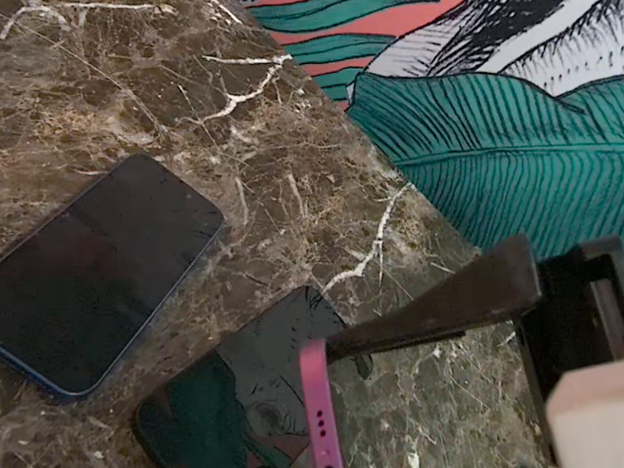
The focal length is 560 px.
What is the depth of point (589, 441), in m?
0.093
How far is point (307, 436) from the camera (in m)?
0.312
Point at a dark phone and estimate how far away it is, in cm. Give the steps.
Position in the image: (57, 309)
Endpoints: (37, 228), (152, 316)
Size in pixels = √((152 − 37)² + (316 − 228)²) = 145 px
Real size ≈ 7.2 cm
Depth = focal length × real size / size in pixels = 560 × 7.2 / 145 = 27.8 cm
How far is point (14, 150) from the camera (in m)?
0.317
